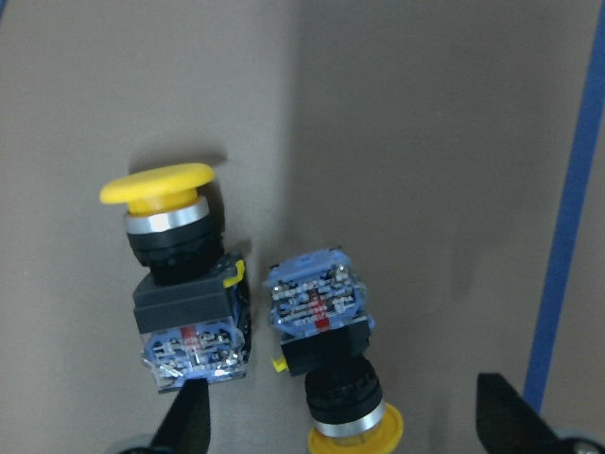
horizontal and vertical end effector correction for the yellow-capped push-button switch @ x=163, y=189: left: 6.1 cm; up: 7.2 cm
